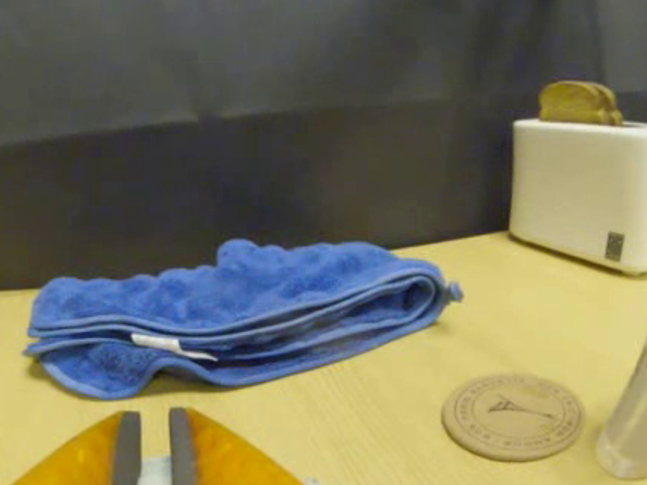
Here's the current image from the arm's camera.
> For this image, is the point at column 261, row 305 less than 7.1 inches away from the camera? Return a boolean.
false
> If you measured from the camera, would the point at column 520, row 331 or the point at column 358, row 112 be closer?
point at column 520, row 331
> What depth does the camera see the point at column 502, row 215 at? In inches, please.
25.2
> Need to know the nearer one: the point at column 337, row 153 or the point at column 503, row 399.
point at column 503, row 399
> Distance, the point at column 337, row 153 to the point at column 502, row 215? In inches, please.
10.5
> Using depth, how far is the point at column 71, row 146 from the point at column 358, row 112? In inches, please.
12.4
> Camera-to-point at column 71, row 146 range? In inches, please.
17.0
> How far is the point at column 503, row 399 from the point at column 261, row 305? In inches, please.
8.3
